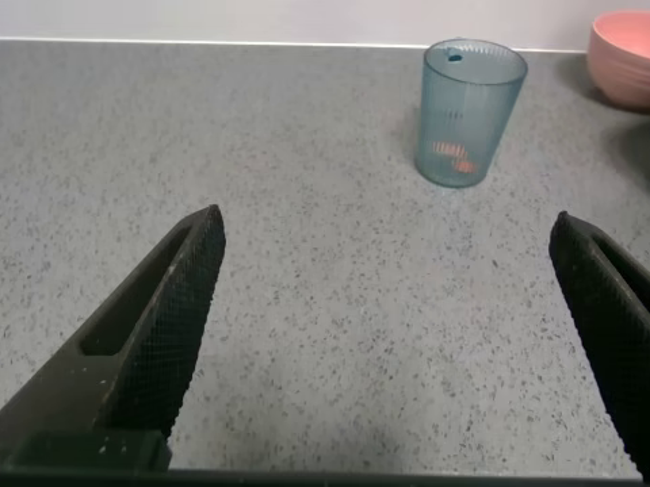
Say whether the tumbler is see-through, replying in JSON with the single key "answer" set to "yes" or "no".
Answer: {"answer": "yes"}
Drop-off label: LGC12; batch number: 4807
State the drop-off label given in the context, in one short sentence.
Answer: The drop-off label is LGC12.
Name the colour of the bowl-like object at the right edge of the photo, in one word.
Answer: Pink
is point (x=215, y=344) closer than 70 cm to the camera
Answer: yes
Which is nearest the camera out of the spot seen at (x=473, y=110) and point (x=574, y=440)?
Answer: point (x=574, y=440)
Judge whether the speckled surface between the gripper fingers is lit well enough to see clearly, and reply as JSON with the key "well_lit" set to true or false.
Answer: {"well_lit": true}
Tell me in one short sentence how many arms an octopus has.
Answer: An octopus has eight arms.
Which has the larger distance to the camera, point (x=401, y=160) or point (x=488, y=57)?
Answer: point (x=401, y=160)
